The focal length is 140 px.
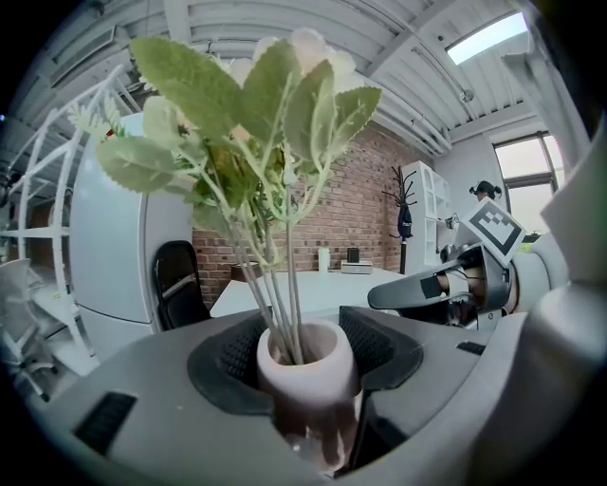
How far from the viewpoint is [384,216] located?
4.935 ft

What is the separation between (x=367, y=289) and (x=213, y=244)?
3.545 ft

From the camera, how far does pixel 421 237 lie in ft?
4.408

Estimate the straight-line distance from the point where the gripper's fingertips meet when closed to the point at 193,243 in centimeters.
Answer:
115.4

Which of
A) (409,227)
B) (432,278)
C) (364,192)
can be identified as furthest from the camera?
(364,192)

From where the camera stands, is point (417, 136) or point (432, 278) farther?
point (417, 136)

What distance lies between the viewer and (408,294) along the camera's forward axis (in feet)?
0.400

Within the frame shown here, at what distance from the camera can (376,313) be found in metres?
0.074

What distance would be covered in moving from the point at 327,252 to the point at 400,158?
1797 millimetres

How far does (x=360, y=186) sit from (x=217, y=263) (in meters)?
1.497

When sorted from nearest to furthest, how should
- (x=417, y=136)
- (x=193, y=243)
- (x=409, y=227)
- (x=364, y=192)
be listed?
(x=193, y=243) < (x=409, y=227) < (x=364, y=192) < (x=417, y=136)

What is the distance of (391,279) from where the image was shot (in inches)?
35.55

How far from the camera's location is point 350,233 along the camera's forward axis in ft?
4.418

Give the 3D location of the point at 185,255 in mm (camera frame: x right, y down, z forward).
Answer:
(-688, 80, 682)

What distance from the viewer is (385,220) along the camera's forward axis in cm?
151.1

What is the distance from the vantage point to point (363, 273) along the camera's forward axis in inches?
42.32

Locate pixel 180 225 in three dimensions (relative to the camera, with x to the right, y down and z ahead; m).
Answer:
(-0.714, -0.094, 0.668)

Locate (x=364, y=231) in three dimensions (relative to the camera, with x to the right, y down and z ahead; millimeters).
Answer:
(611, -110, 1407)

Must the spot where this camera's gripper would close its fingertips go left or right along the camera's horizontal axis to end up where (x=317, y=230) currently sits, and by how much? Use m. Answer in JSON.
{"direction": "right", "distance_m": 0.096}

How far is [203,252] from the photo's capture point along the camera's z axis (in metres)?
0.931

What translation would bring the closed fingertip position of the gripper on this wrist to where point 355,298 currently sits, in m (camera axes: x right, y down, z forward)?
(0.234, 0.221, 0.537)

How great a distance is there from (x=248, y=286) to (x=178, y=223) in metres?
0.538

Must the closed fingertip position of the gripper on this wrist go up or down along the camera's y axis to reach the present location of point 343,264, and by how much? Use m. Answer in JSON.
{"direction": "down", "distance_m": 0.129}

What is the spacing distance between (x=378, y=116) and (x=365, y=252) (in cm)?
179.6

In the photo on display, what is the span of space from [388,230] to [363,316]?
1.738 m

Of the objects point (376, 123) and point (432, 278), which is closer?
point (432, 278)

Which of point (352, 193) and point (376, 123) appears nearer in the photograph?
point (352, 193)
